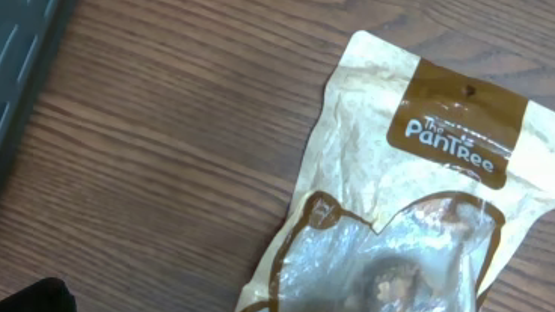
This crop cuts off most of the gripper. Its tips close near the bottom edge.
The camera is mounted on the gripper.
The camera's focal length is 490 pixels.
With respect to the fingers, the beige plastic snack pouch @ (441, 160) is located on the right.
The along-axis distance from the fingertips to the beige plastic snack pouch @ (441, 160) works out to 16cm.
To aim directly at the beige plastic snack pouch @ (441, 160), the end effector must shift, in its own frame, down.
